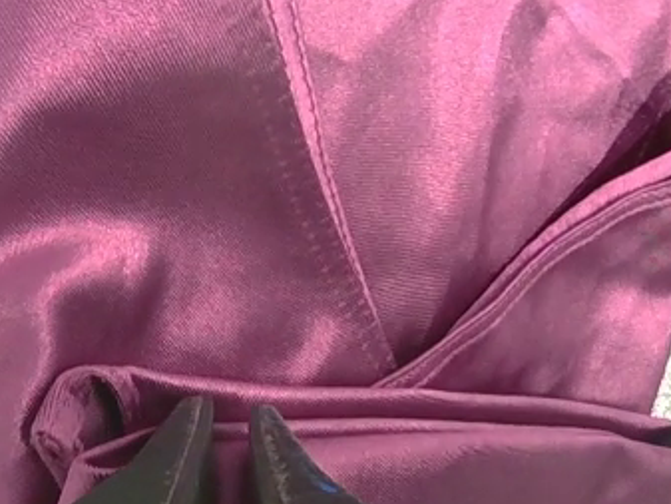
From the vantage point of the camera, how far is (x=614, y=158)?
9.77 inches

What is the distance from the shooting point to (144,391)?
13.8 centimetres

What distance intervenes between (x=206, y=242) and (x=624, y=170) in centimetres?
15.5

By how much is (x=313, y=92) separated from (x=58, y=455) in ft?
0.291

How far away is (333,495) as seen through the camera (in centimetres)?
9.5

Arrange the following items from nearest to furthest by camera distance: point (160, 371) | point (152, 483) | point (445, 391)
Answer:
point (152, 483)
point (160, 371)
point (445, 391)

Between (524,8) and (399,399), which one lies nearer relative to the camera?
(399,399)

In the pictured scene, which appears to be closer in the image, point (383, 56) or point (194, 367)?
point (194, 367)

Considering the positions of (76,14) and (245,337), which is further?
(245,337)

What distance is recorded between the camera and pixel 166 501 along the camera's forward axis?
3.53 inches

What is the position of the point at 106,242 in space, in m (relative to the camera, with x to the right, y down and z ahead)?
(-0.040, -0.002, 0.132)

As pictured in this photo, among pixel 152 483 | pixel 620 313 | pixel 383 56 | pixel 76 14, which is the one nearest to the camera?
pixel 152 483

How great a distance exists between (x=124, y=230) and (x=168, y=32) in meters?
0.034

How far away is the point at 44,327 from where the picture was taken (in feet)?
0.397

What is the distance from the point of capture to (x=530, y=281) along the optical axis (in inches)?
8.78

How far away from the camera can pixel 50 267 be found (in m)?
0.123

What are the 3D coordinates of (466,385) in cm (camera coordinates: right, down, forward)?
(3.5, 3.6, 21.2)

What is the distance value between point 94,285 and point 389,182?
80 millimetres

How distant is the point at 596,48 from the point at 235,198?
131mm

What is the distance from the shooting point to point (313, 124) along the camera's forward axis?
0.534 ft

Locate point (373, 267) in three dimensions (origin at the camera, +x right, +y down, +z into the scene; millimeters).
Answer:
(8, 4, 184)

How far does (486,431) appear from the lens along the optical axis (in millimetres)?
205

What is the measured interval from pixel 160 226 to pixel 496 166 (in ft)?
0.332
